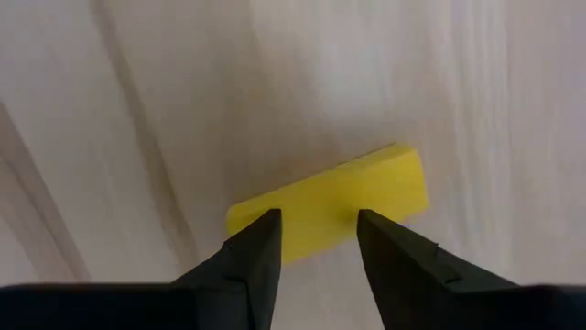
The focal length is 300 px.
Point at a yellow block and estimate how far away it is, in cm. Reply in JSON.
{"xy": [315, 240], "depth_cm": 11.6}
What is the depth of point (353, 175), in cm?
11.0
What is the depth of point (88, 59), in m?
0.101
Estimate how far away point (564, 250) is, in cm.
13.8
